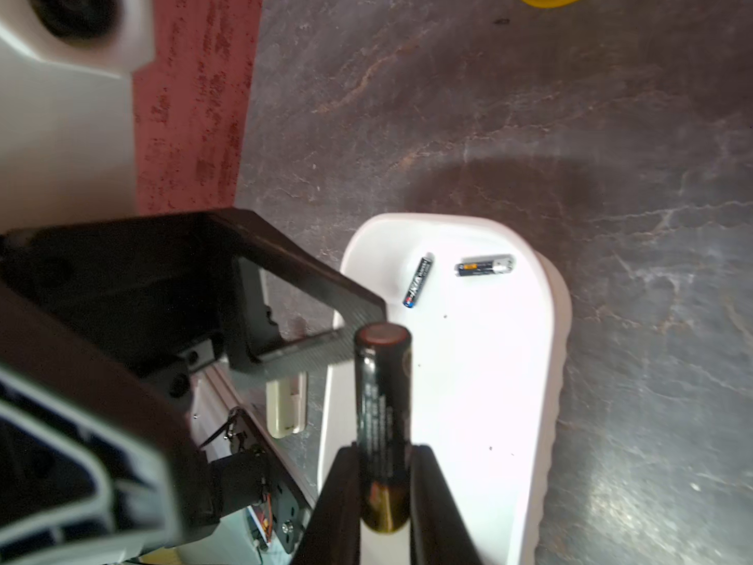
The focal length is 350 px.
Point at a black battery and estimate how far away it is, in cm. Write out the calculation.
Pixel: (384, 356)
Endpoints: (383, 323), (383, 532)
Size in the image = 532 - 323 = 209 px
True size ≈ 4.7 cm
Depth = focal length * true size / size in the image = 350 * 4.7 / 209 = 7.9 cm
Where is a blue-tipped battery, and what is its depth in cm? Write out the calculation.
Pixel: (418, 280)
Endpoints: (406, 307), (430, 253)
Size in the image = sqrt((430 - 406)^2 + (307 - 253)^2) = 59 px
True size ≈ 4.7 cm
Depth = focal length * true size / size in the image = 350 * 4.7 / 59 = 27.9 cm
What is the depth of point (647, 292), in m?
0.190
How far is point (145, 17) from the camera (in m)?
0.101
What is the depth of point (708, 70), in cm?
17.5
